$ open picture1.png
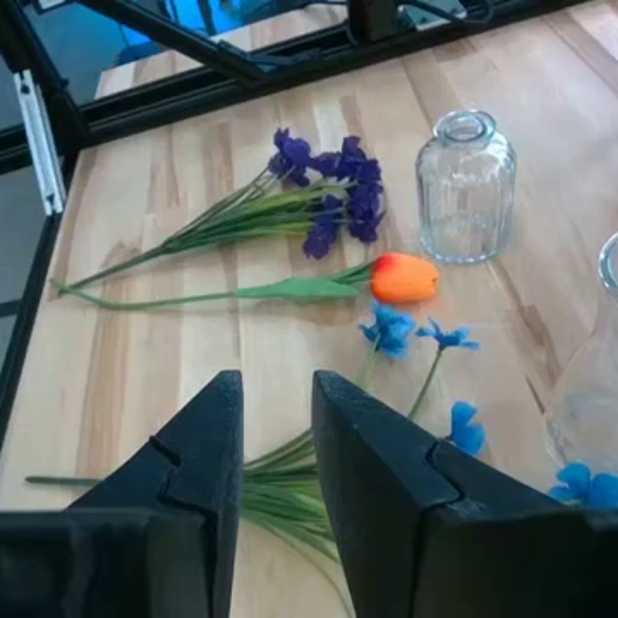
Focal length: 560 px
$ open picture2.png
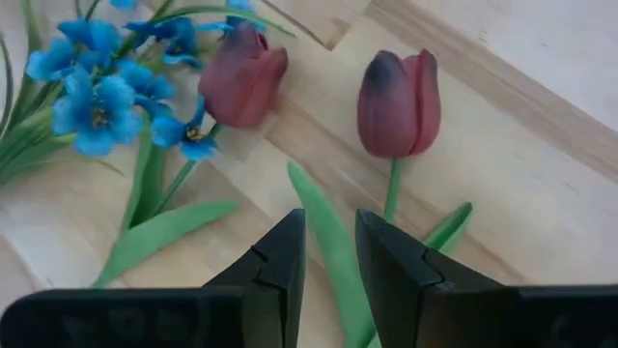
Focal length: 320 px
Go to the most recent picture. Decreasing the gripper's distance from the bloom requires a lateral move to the left.
